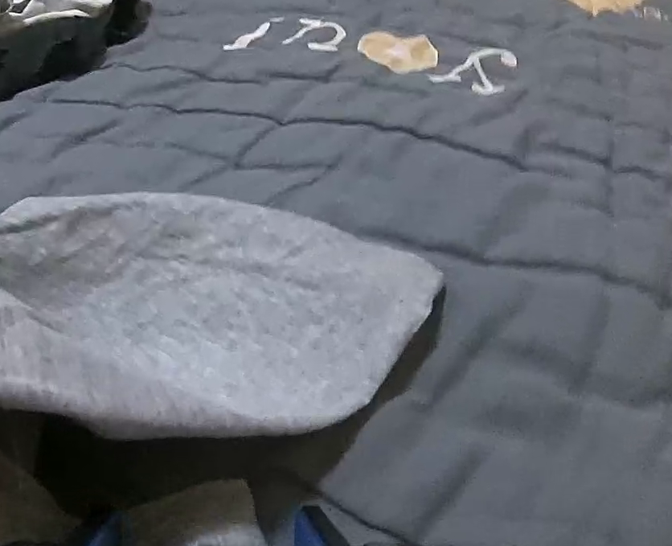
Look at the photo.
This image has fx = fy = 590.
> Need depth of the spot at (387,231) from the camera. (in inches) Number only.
10.1
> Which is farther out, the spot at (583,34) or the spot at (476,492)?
spot at (583,34)
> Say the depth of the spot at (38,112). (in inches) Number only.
13.8
